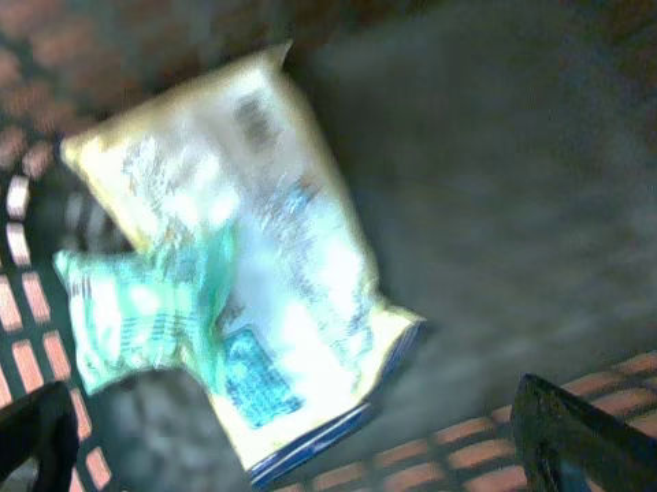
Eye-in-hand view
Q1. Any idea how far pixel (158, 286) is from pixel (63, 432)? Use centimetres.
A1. 15.6 centimetres

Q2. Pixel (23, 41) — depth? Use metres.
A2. 0.196 metres

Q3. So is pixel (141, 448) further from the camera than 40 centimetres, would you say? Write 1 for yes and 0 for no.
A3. 0

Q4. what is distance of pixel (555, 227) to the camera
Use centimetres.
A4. 28.2 centimetres

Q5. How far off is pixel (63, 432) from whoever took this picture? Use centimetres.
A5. 8.8 centimetres

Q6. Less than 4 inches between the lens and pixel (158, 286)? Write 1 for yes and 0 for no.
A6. 0

